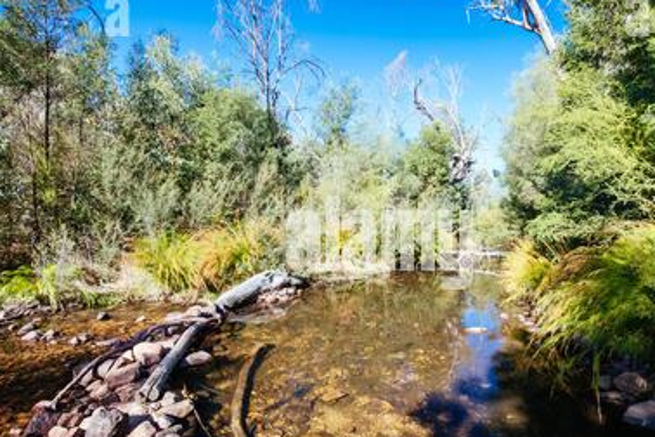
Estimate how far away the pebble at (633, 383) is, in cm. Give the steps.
Edges: (613, 383), (649, 384)
True span ≈ 29.0 cm
Span in the image = √((649 − 613)² + (384 − 383)²) = 36 px
Focal length ≈ 370 px
Distance from the camera = focal length × true span ÷ span in the image = 370 × 29.0 ÷ 36 = 298.1 cm
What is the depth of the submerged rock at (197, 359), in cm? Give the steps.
Edges: (182, 362), (212, 355)
True span ≈ 30.7 cm
Span in the image = √((212 − 182)² + (362 − 355)²) = 31 px
Distance from the camera = focal length × true span ÷ span in the image = 370 × 30.7 ÷ 31 = 366.4 cm
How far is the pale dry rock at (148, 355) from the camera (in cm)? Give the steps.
Edges: (132, 353), (164, 353)
True span ≈ 30.5 cm
Span in the image = 164 − 132 = 32 px
Distance from the camera = focal length × true span ÷ span in the image = 370 × 30.5 ÷ 32 = 352.7 cm
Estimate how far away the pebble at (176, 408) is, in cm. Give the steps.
Edges: (160, 411), (192, 401)
True span ≈ 25.3 cm
Span in the image = √((192 − 160)² + (411 − 401)²) = 34 px
Distance from the camera = focal length × true span ÷ span in the image = 370 × 25.3 ÷ 34 = 275.3 cm
